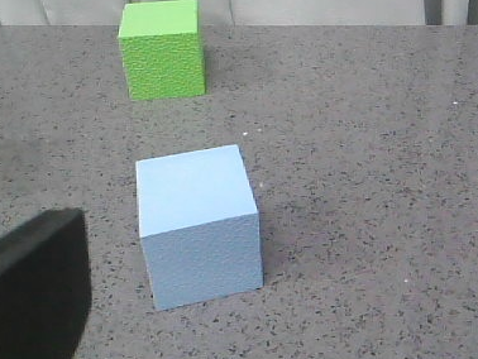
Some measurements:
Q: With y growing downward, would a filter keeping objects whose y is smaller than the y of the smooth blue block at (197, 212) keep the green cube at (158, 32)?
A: Yes
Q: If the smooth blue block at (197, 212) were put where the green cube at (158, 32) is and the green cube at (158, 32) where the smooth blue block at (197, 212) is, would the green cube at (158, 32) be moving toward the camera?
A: Yes
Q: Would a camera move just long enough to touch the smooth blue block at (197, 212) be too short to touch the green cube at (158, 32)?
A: Yes
